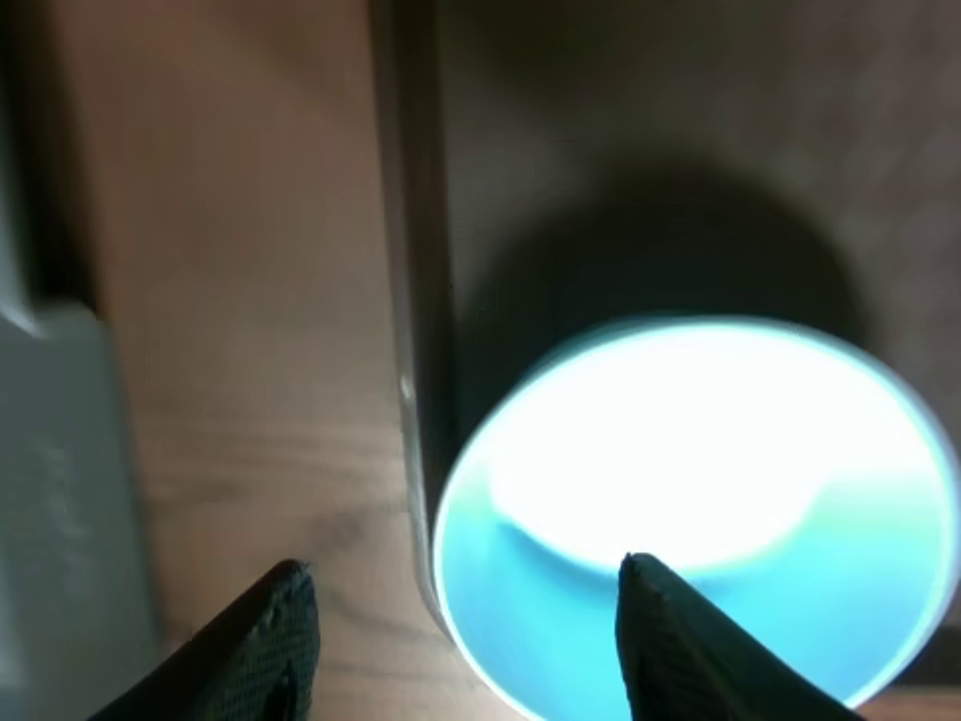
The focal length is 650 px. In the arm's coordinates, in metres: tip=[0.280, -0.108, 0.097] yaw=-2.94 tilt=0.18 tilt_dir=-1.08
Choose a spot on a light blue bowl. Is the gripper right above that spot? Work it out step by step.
Light blue bowl: pixel (837, 579)
Where the gripper would land: (460, 440)
Offset right in the image: about 0.100 m
Offset up in the image: about -0.045 m
Image right, in the arm's axes = (cos(yaw), sin(yaw)) = (cos(-2.94), sin(-2.94)) = (-0.980, -0.200)
Image up, in the arm's axes = (-sin(yaw), cos(yaw)) = (0.200, -0.980)
Move = offset right * image right + offset up * image up = 0.100 * (-0.980, -0.200) + (-0.045) * (0.200, -0.980) = (-0.107, 0.024) m
Target = tip + move = (0.280, -0.108) + (-0.107, 0.024) = (0.173, -0.084) m
Length of the move = sqrt((-0.107)^2 + 0.024^2) = 0.110 m
Lined up (within 0.02 m)? 0.110 >= 0.02, so no
